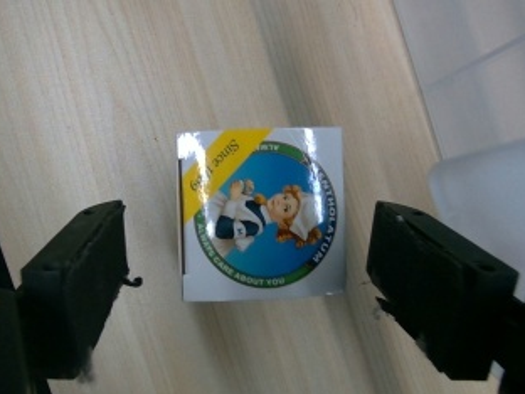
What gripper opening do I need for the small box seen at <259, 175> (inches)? The span of the small box seen at <259, 175> from edge to edge is 2.0 in.
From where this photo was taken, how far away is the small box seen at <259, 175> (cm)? The small box seen at <259, 175> has a depth from the camera of 11.3 cm.
